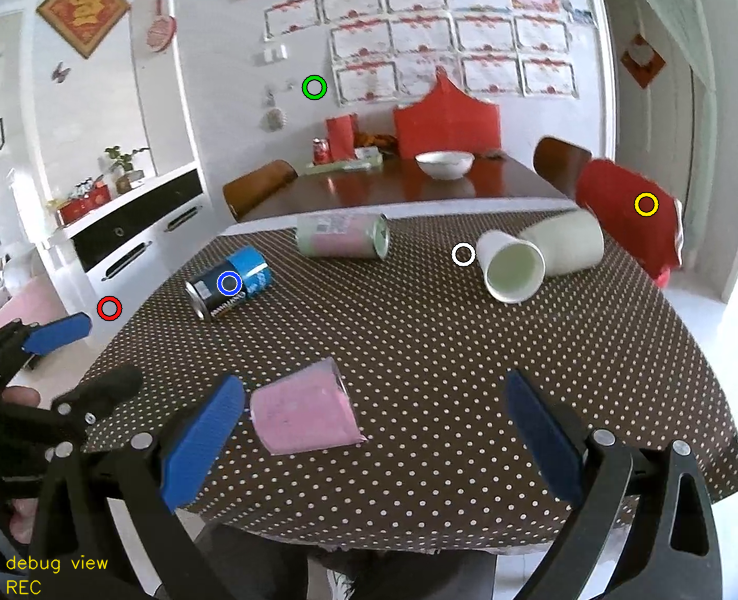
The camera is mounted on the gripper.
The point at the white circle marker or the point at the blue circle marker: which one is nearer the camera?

the point at the blue circle marker

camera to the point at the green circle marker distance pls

48.6 inches

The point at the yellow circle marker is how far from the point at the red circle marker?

68.3 inches

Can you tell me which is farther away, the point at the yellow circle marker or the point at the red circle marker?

the point at the red circle marker

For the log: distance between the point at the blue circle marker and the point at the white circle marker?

13.4 inches

